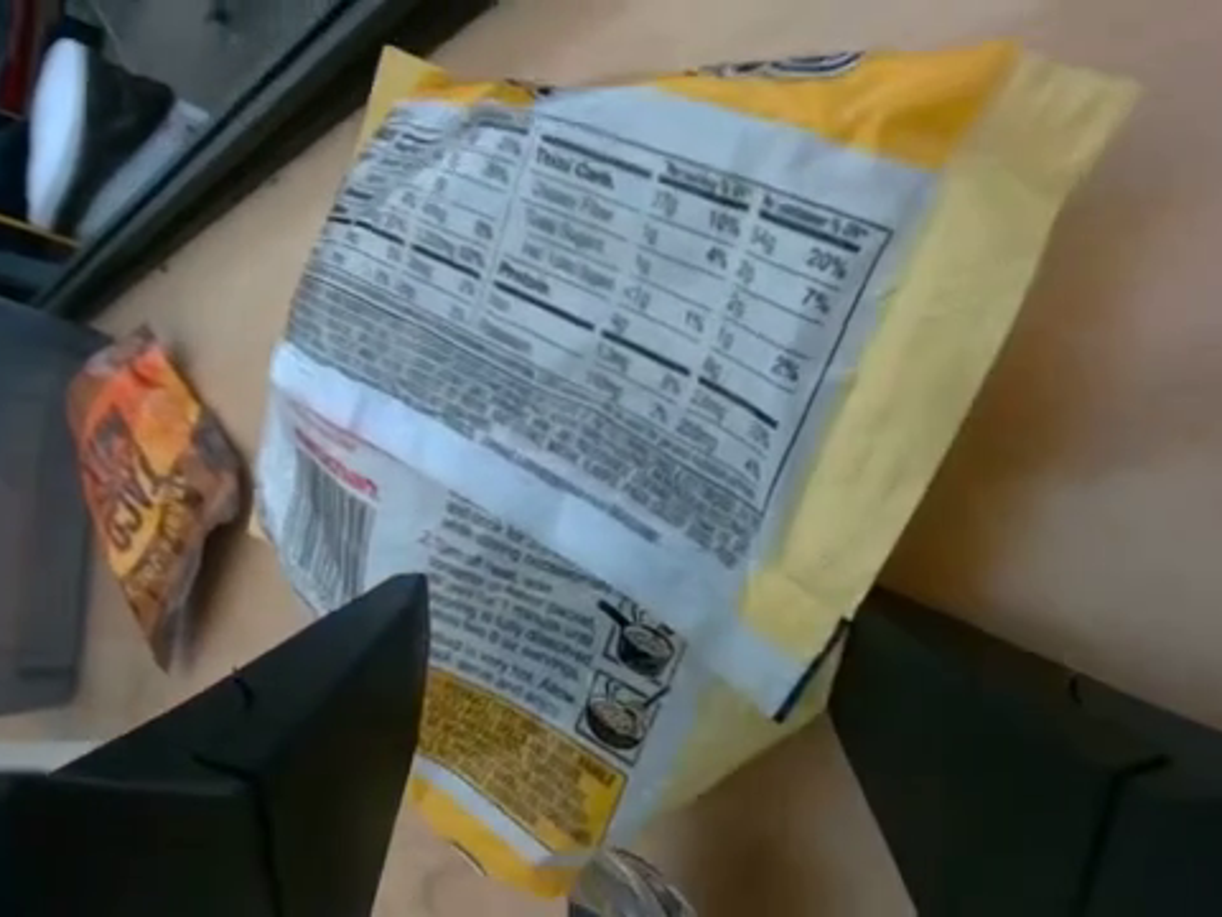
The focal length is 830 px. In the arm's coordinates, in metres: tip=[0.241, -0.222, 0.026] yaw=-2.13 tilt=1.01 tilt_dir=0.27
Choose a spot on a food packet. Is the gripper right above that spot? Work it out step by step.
Food packet: pixel (609, 436)
Spot straight below the gripper: (618, 604)
Offset right in the picture: about 0.009 m
Offset up in the picture: about 0.020 m
Picture right, in the arm's axes = (cos(yaw), sin(yaw)) = (cos(-2.13), sin(-2.13)) = (-0.531, -0.848)
Picture up, in the arm's axes = (-sin(yaw), cos(yaw)) = (0.848, -0.531)
Move = offset right * picture right + offset up * picture up = 0.009 * (-0.531, -0.848) + 0.020 * (0.848, -0.531) = (0.012, -0.018) m
Goal = tip + move = (0.241, -0.222) + (0.012, -0.018) = (0.253, -0.240) m
Distance to move = sqrt(0.012^2 + (-0.018)^2) = 0.022 m
Lined up (within 0.02 m)? 0.022 >= 0.02, so no
